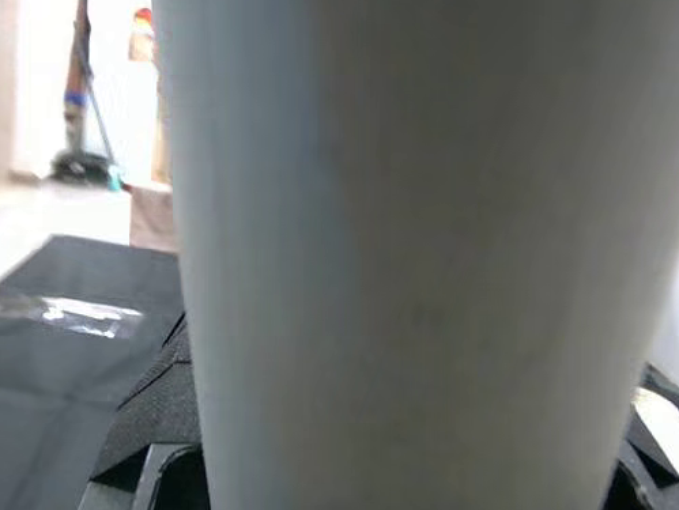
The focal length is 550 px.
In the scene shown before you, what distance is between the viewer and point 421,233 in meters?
0.046

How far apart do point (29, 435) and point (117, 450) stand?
1.178 feet

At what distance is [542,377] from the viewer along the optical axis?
53 mm

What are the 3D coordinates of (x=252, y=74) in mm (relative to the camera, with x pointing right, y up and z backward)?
(-7, 15, -44)

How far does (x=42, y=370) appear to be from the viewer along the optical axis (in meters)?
0.423

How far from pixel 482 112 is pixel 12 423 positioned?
41.8 cm

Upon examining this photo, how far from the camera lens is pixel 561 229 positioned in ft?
0.153

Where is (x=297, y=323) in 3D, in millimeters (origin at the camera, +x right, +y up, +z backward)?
(-4, -6, -51)

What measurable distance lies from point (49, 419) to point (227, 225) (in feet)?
1.303

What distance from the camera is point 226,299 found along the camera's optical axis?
5.4 cm

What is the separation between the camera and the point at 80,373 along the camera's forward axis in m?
0.432

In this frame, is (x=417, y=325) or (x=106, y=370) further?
(x=106, y=370)

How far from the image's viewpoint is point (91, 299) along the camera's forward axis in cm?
54.2

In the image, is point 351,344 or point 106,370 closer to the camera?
point 351,344

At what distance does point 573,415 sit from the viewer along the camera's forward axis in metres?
0.056

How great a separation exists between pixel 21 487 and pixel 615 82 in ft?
1.249

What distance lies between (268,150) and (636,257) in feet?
0.110

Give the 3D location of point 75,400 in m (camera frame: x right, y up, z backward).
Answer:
(-0.194, -0.107, -0.401)

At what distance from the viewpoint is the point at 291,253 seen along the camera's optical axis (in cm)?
4.9

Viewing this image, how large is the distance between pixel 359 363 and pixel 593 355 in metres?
0.022
